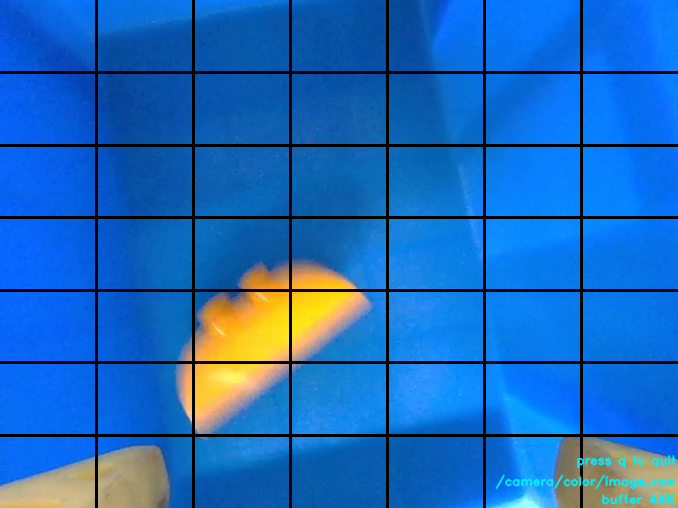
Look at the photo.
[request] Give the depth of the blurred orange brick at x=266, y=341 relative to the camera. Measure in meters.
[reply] 0.150
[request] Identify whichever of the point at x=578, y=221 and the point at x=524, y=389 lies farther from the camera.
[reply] point at x=524, y=389
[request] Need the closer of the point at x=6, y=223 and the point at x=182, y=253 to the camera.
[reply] point at x=6, y=223
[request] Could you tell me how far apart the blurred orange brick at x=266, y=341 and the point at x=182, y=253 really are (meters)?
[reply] 0.055
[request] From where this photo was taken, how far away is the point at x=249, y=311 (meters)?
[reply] 0.156
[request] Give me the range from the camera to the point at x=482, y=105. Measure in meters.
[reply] 0.153
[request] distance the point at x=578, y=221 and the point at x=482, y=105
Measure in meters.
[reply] 0.059
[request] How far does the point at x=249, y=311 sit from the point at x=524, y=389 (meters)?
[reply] 0.096
